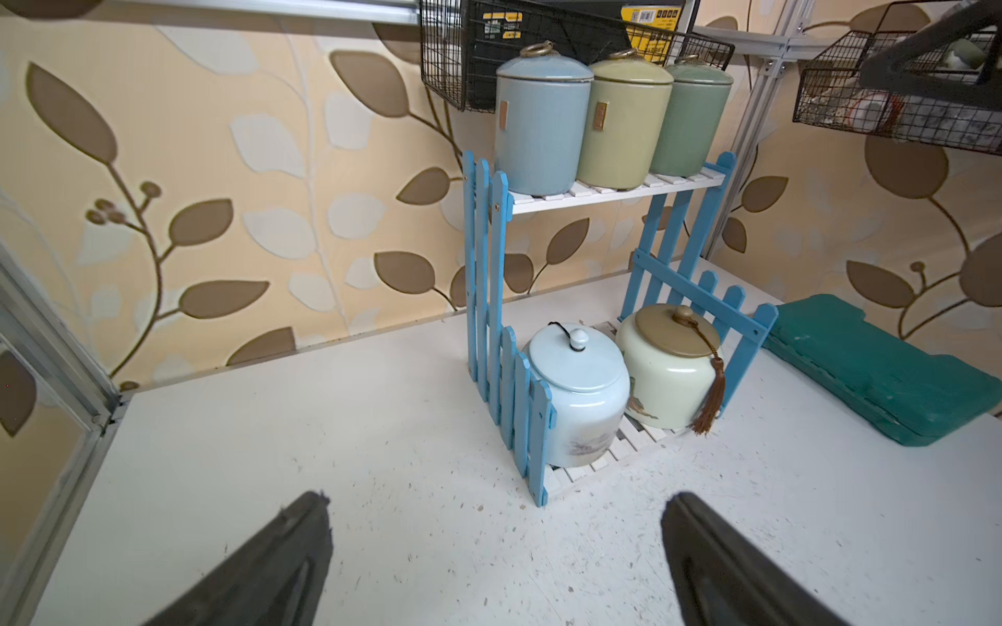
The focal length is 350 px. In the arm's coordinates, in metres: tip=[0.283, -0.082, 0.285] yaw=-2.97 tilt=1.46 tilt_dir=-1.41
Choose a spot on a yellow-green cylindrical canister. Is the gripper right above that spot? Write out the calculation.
Yellow-green cylindrical canister: pixel (631, 87)
Spot straight below the gripper: below the picture
Offset right in the picture ~ 0.107 m
Offset up in the picture ~ 0.285 m
Picture right, in the arm's axes = (cos(yaw), sin(yaw)) = (cos(-2.97), sin(-2.97)) = (-0.985, -0.171)
Picture up, in the arm's axes = (-sin(yaw), cos(yaw)) = (0.171, -0.985)
Move = offset right * picture right + offset up * picture up = 0.107 * (-0.985, -0.171) + 0.285 * (0.171, -0.985) = (-0.057, -0.299) m
Target = tip + move = (0.283, -0.082) + (-0.057, -0.299) = (0.226, -0.381) m
Distance to move = sqrt((-0.057)**2 + (-0.299)**2) = 0.304 m
Lined up (within 0.02 m)? 0.304 >= 0.02, so no
